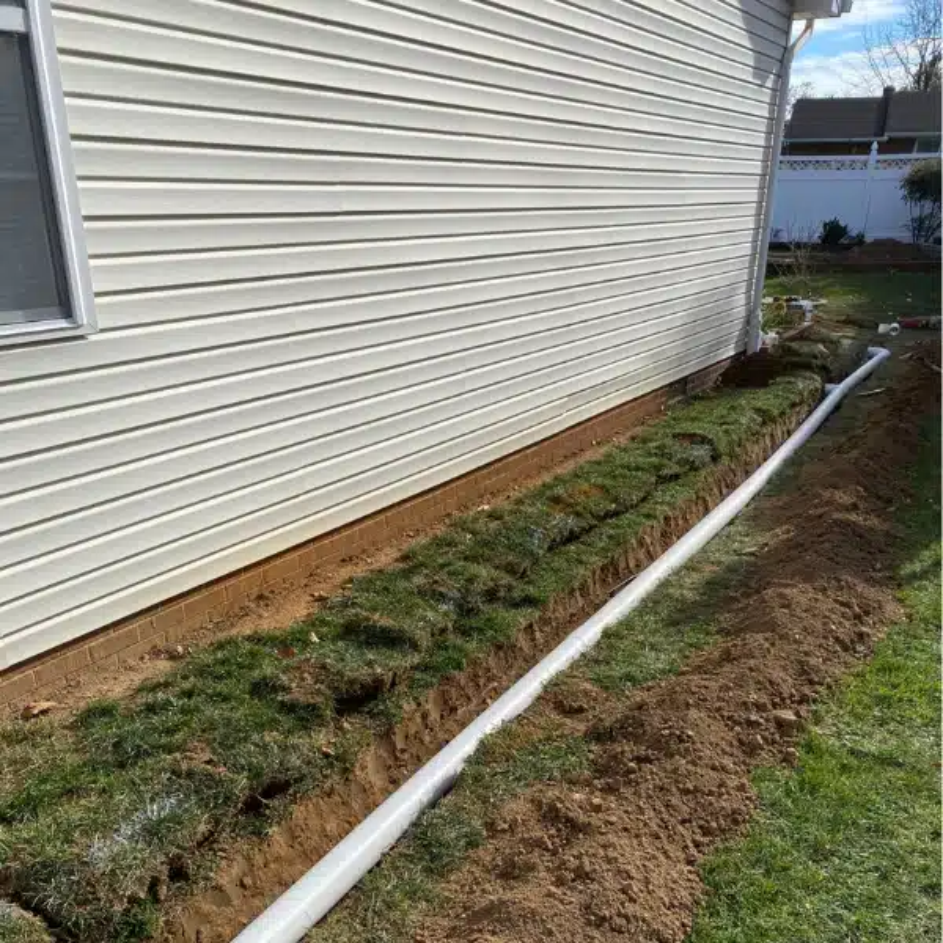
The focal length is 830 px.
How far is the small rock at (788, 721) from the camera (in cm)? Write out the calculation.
Edges: (773, 722), (801, 722)
Actual span: about 11.8 cm
Span in pixels = 801 - 773 = 28 px
Distance from the camera = focal length * actual span / span in pixels = 830 * 11.8 / 28 = 349.8 cm
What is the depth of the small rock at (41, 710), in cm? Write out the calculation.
Edges: (20, 716), (57, 705)
Actual span: about 16.0 cm
Span in pixels = sqrt((57 - 20)^2 + (716 - 705)^2) = 39 px
Distance from the camera = focal length * actual span / span in pixels = 830 * 16.0 / 39 = 340.5 cm
